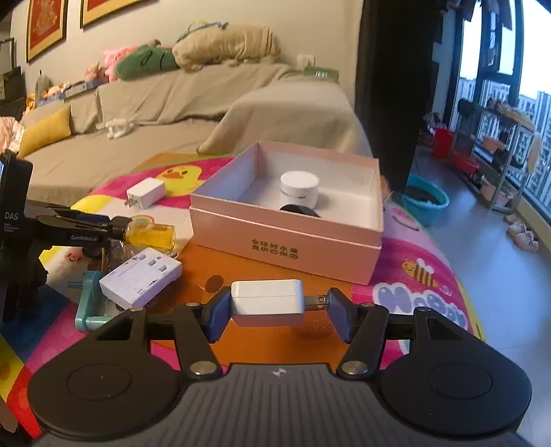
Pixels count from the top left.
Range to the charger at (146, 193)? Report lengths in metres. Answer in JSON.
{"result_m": 0.351}
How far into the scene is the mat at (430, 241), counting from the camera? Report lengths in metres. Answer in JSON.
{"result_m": 0.349}
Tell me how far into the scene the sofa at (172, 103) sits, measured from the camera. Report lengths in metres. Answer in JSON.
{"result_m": 1.051}
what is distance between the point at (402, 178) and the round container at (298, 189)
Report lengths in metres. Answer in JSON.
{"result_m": 0.955}
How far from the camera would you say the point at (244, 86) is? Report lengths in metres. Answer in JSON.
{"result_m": 0.982}
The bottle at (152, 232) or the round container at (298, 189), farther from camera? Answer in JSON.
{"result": "round container"}
